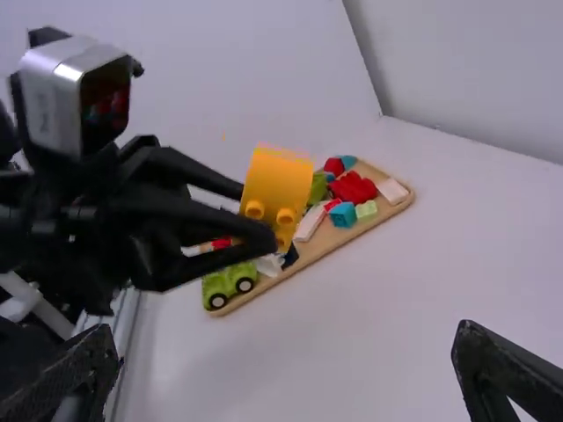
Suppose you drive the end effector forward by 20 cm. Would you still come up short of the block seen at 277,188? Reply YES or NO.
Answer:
NO.
